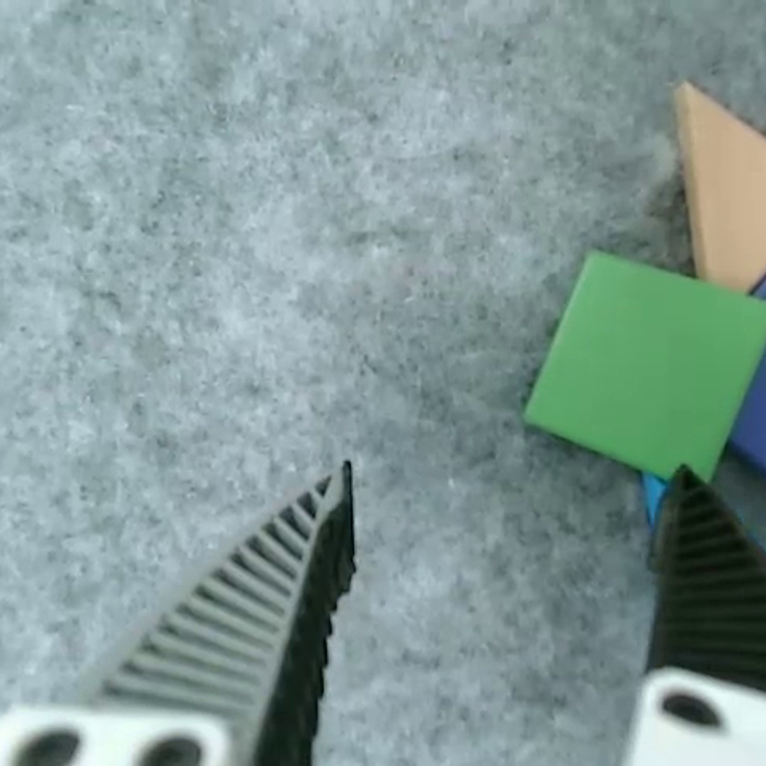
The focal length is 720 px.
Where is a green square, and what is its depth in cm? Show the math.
Position in the image: (655, 355)
Edge pixels: (559, 328), (742, 400)
Size in the image = √((742 − 559)² + (400 − 328)²) = 197 px
True size ≈ 3.5 cm
Depth = focal length × true size / size in the image = 720 × 3.5 / 197 = 12.8 cm
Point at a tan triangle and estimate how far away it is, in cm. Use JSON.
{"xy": [750, 195], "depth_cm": 13.5}
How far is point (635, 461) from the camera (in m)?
0.133
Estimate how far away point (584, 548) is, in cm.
14.5
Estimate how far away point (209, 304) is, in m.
0.149
